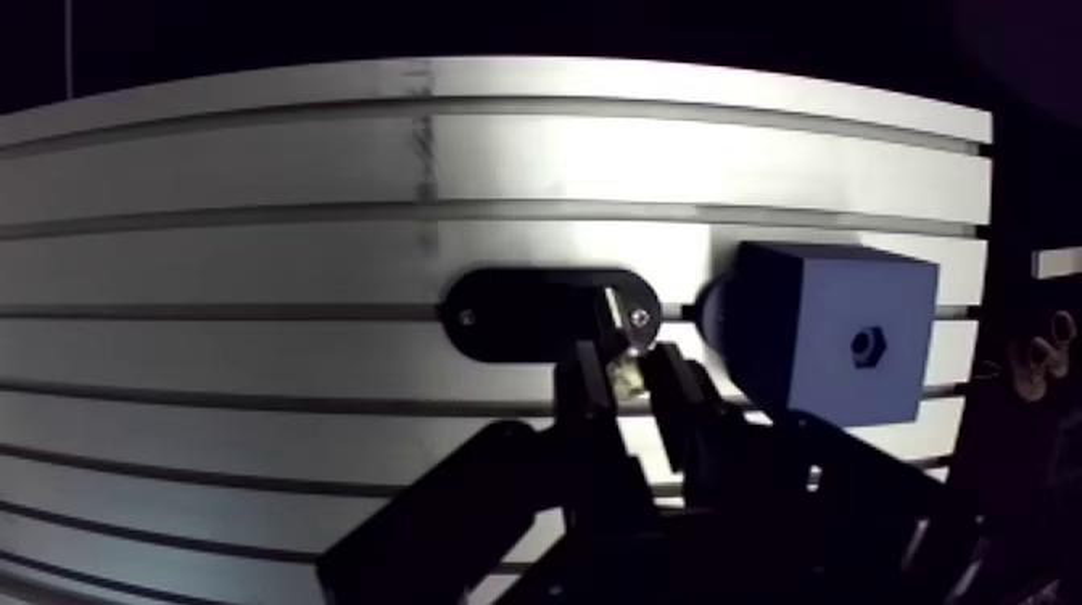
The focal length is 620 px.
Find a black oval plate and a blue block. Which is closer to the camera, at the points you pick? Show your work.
Black oval plate: pixel (540, 314), depth ≈ 28.8 cm
Blue block: pixel (836, 330), depth ≈ 23.1 cm
Comparison: 23.1 < 28.8
Closer: blue block
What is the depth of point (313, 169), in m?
0.28
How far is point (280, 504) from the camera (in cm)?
32.2
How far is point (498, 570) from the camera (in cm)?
33.4
